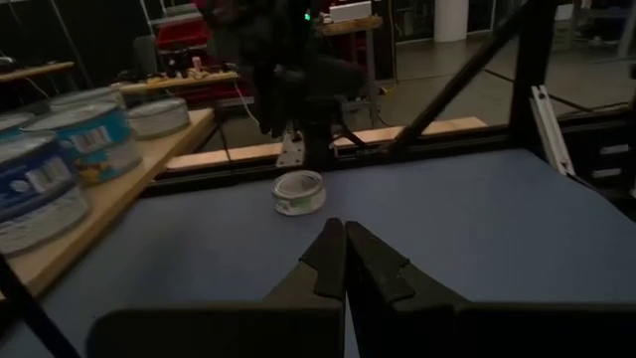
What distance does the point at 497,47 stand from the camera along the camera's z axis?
497mm

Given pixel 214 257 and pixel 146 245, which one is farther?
pixel 146 245

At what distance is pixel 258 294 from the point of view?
1.170ft

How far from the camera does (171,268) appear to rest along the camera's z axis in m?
0.42

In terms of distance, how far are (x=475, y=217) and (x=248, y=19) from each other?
0.36 meters

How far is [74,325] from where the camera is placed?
0.36m

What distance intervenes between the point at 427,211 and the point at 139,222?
0.46 metres

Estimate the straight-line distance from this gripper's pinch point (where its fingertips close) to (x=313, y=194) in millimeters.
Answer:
370

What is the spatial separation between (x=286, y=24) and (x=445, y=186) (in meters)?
0.33

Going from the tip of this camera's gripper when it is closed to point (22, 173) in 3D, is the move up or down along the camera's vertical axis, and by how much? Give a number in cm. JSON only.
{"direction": "up", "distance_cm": 2.5}

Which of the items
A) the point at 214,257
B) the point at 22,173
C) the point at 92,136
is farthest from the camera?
the point at 214,257

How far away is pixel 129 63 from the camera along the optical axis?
3.82 metres

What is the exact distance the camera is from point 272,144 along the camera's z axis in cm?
73.2

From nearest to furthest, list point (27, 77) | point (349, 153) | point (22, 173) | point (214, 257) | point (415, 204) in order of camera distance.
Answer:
point (22, 173) → point (214, 257) → point (415, 204) → point (349, 153) → point (27, 77)

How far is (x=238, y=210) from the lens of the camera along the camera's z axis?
0.52 meters

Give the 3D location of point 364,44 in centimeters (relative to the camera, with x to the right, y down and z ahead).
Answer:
(42.2, -131.8, 307.8)

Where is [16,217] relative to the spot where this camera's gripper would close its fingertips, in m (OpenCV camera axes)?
(-0.215, 0.005, 0.105)

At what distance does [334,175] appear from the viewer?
1.906 ft

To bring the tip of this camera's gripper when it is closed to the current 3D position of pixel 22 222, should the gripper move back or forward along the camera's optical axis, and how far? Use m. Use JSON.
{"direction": "forward", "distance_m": 0.108}

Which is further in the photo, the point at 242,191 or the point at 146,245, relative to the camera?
the point at 242,191

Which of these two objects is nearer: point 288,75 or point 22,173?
point 22,173

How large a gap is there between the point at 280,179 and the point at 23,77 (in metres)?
4.07

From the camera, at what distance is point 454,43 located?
16.633ft

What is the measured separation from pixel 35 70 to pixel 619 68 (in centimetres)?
618.8

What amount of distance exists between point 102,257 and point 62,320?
0.11 metres

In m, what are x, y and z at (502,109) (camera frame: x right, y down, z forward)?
(1.594, -0.628, 2.796)

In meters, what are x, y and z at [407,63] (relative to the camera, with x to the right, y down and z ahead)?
(1.253, -1.692, 4.579)
